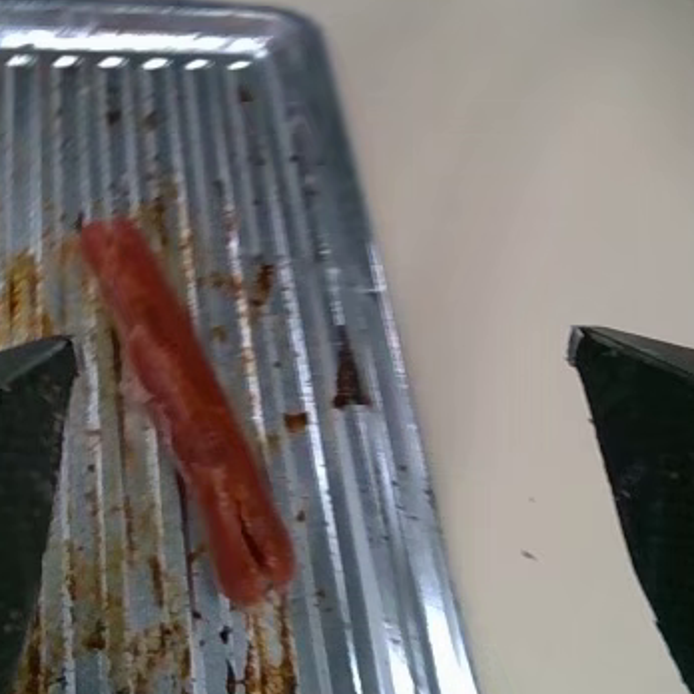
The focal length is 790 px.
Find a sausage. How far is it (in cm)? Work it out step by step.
Position in the image: (184, 401)
Edges: (114, 221), (268, 593)
Apparent size = sqrt((268 - 114)^2 + (593 - 221)^2) = 403 px
Physical size ≈ 9.6 cm
Distance = focal length * physical size / apparent size = 790 * 9.6 / 403 = 18.8 cm
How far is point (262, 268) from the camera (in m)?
0.206
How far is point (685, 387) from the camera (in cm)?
7.5
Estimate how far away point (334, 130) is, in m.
0.227
